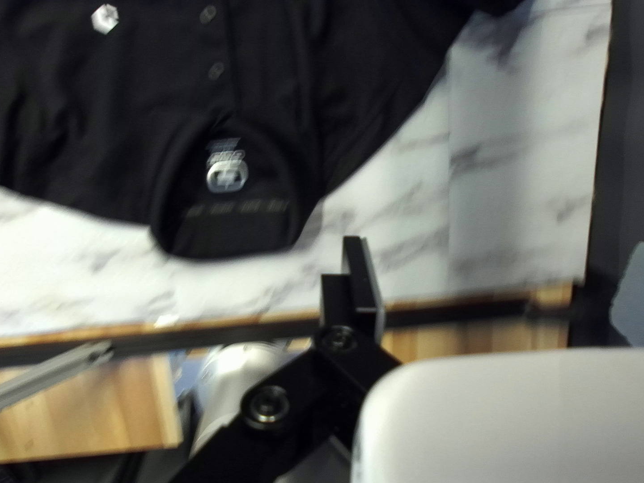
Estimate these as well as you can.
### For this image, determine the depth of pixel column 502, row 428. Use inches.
2.6in

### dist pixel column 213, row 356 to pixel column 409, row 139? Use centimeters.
32.0cm

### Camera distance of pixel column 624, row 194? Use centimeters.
52.5cm

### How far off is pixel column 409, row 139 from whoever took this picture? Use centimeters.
48.6cm

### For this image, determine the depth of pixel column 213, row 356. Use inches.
21.0in

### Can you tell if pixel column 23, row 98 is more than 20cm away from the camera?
yes

